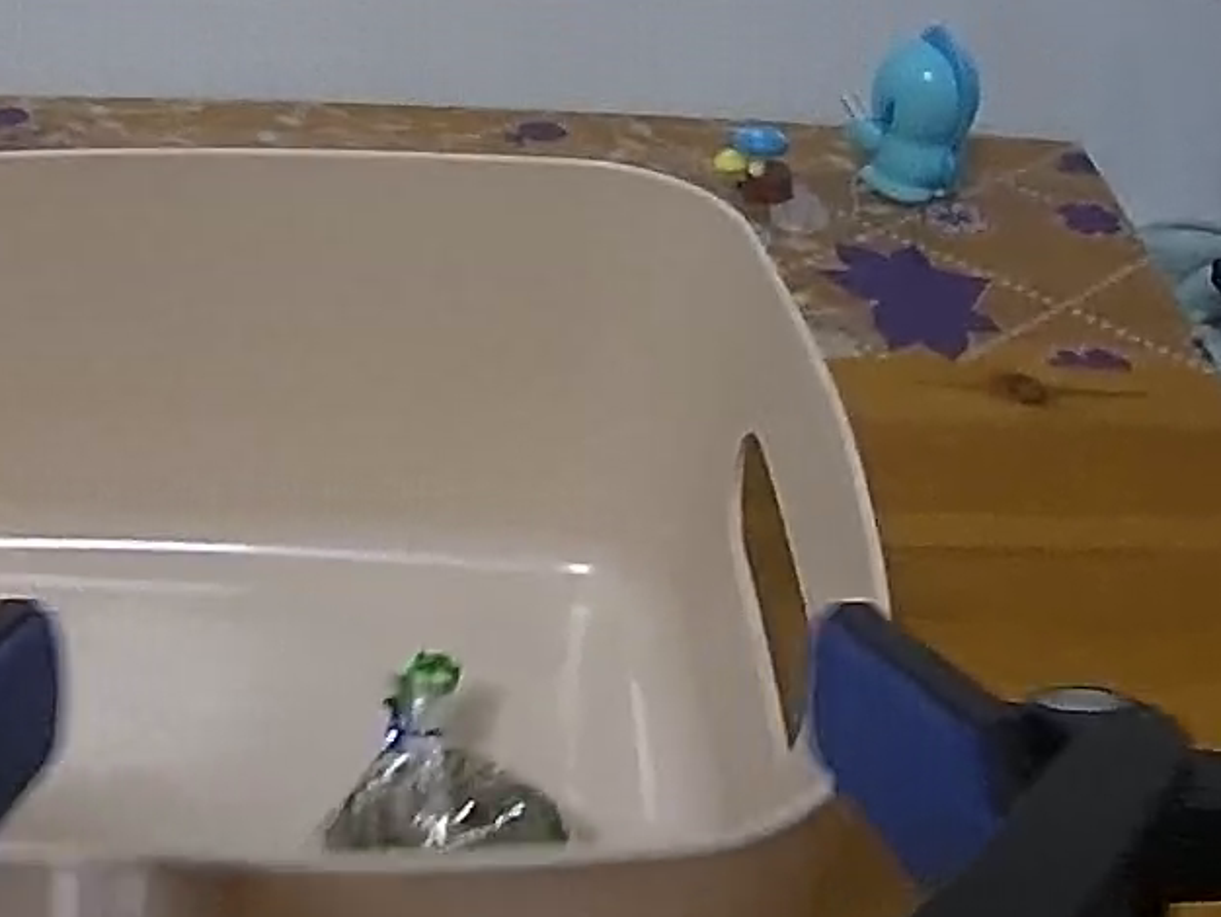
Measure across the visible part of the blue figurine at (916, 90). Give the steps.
Actual size ~ 7.4 cm
Edges: (884, 196), (936, 26)
Size in pixels = sqrt((936 - 884)**2 + (196 - 26)**2) = 178 px
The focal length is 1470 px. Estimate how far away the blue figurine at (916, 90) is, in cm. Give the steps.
Distance = focal length * actual size / size in pixels = 1470 * 7.4 / 178 = 61.1 cm
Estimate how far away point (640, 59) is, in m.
0.656
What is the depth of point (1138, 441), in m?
0.445
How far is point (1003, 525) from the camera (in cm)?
41.1
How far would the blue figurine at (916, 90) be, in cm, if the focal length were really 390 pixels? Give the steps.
Distance = focal length * actual size / size in pixels = 390 * 7.4 / 178 = 16.2 cm
